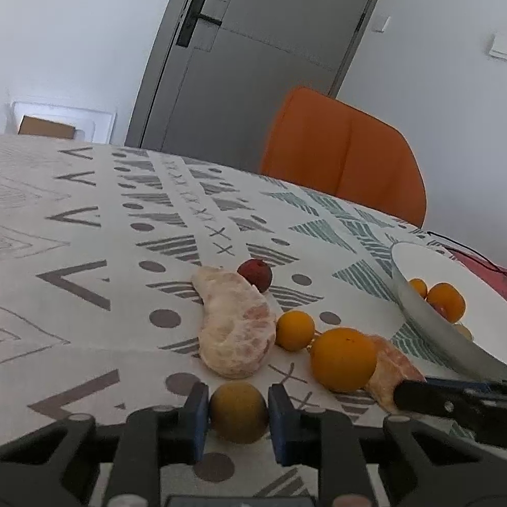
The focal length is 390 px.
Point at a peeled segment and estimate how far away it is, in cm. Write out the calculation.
Pixel: (237, 336)
Edges: (202, 324), (275, 316)
Span in pixels = √((275 - 202)² + (324 - 316)²) = 73 px
True span ≈ 3.9 cm
Depth = focal length × true span / span in pixels = 390 × 3.9 / 73 = 20.8 cm
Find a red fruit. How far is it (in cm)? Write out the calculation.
Pixel: (254, 271)
Edges: (244, 261), (270, 283)
Span in pixels = √((270 - 244)² + (283 - 261)²) = 34 px
True span ≈ 2.2 cm
Depth = focal length × true span / span in pixels = 390 × 2.2 / 34 = 25.2 cm
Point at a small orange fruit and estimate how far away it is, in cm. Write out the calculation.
Pixel: (342, 354)
Edges: (310, 359), (376, 359)
Span in pixels = 376 - 310 = 66 px
True span ≈ 3.5 cm
Depth = focal length × true span / span in pixels = 390 × 3.5 / 66 = 20.7 cm
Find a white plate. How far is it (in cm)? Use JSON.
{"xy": [505, 349], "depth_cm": 31.3}
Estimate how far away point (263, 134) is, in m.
1.590
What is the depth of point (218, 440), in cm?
15.4
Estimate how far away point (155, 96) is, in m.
1.360
